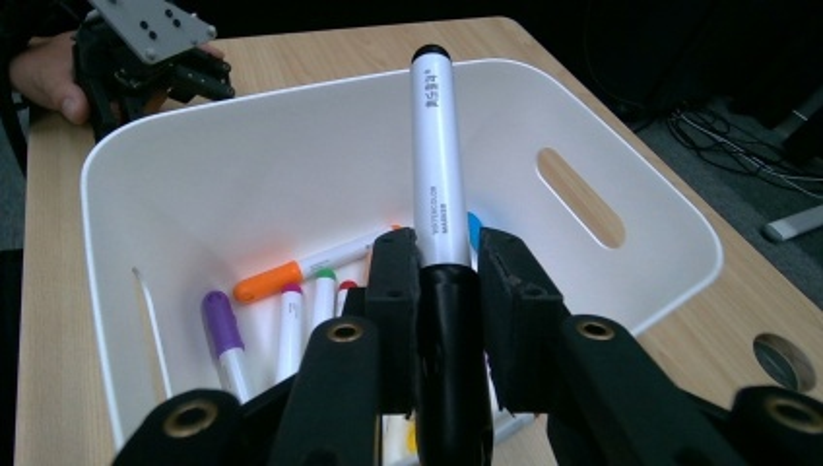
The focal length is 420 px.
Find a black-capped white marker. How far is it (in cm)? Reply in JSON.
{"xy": [439, 183], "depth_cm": 10.4}
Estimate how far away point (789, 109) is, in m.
1.77
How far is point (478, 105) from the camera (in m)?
0.29
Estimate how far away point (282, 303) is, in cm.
29.4
